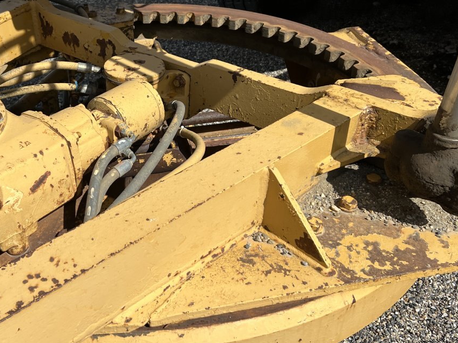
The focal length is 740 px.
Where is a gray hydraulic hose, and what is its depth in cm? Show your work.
Location: (154, 155)
Opposite edges: (111, 208), (185, 106)
Size in the image = sqrt((185 - 111)^2 + (208 - 106)^2) = 126 px
Physical size ≈ 25.8 cm
Distance from the camera = focal length * physical size / size in the image = 740 * 25.8 / 126 = 151.5 cm
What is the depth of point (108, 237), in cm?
122.1
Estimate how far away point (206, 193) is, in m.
1.279
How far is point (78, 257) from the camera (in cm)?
119.6
